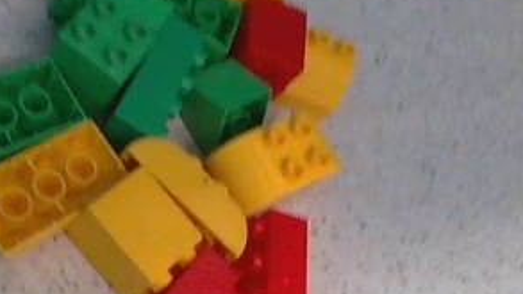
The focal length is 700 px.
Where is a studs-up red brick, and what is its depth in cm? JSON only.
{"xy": [275, 29], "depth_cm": 33.9}
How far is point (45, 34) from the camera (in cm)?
31.9
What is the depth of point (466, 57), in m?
0.449
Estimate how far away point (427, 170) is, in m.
0.398
